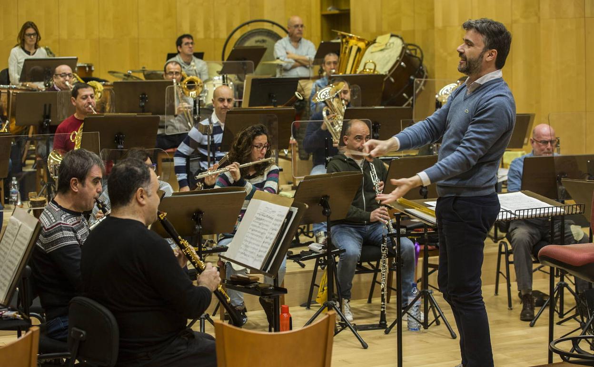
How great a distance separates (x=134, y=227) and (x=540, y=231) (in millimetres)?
3321

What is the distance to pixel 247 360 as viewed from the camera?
81.2 inches

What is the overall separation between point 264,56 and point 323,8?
1878 millimetres

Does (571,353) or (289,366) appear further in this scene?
(571,353)

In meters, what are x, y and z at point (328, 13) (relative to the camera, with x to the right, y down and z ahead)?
(0.48, -2.58, 11.48)

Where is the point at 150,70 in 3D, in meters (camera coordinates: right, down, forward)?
(-1.73, -1.33, 8.90)

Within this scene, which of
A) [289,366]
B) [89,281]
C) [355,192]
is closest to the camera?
[289,366]

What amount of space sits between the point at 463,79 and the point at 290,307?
3.31 meters

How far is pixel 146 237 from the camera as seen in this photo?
254cm

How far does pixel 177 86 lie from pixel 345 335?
3402mm

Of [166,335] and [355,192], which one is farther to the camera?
[355,192]

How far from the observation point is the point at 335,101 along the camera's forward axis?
6.36 meters

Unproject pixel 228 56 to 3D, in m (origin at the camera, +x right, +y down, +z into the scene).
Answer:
(-0.90, -1.66, 9.89)

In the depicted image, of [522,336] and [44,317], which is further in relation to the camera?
[522,336]

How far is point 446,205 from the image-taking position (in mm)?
3041

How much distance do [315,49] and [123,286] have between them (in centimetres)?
724

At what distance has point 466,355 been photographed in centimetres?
313

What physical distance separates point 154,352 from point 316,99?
4.01 m

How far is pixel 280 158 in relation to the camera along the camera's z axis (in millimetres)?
7430

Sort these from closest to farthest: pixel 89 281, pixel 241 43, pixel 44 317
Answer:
pixel 89 281 → pixel 44 317 → pixel 241 43

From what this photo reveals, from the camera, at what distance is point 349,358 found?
4.07 meters

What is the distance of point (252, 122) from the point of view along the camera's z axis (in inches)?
209

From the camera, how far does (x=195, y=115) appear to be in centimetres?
667
